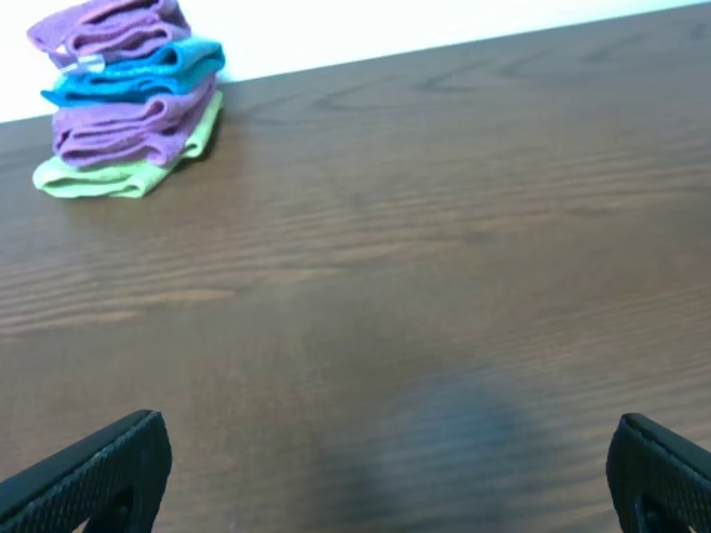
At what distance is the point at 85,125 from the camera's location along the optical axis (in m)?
0.413

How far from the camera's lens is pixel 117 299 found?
33.4cm

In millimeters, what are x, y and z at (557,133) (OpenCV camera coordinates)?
(180, -118, 418)

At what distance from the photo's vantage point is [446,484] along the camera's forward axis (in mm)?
218

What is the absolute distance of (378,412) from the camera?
0.249 metres

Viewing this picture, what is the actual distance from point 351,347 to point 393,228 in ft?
0.352

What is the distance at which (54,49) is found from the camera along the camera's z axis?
1.331 ft

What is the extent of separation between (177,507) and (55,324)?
16.5cm

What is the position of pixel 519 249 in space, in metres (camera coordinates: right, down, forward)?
(0.111, -0.012, 0.321)

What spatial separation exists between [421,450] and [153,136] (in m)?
0.339

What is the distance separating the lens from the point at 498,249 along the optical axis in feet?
1.060

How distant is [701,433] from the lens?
0.715ft

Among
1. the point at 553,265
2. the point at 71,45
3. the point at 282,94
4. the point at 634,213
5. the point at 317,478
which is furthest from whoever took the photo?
the point at 282,94

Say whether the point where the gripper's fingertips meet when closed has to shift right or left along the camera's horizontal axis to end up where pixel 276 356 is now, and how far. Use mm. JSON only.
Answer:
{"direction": "left", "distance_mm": 50}

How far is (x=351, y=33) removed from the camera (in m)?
0.577

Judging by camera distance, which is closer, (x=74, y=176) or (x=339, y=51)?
(x=74, y=176)

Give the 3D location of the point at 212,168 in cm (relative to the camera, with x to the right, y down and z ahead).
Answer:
(-12.9, -8.9, 44.3)

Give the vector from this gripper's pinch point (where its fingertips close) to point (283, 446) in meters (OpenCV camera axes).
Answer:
(-0.040, 0.056, 0.148)

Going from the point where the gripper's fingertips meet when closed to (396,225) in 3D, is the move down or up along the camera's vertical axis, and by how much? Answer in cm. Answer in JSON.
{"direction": "up", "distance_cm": 6.4}

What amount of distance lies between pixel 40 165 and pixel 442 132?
38.8 cm

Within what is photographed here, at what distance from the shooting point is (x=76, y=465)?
0.236 feet

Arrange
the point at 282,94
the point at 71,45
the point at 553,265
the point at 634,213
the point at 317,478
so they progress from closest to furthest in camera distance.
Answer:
the point at 317,478 < the point at 553,265 < the point at 634,213 < the point at 71,45 < the point at 282,94

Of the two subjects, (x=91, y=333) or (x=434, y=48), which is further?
(x=434, y=48)

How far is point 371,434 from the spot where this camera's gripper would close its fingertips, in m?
0.154

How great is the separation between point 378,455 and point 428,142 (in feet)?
0.945

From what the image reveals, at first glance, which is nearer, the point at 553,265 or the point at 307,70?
the point at 553,265

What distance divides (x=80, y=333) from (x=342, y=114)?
1.009ft
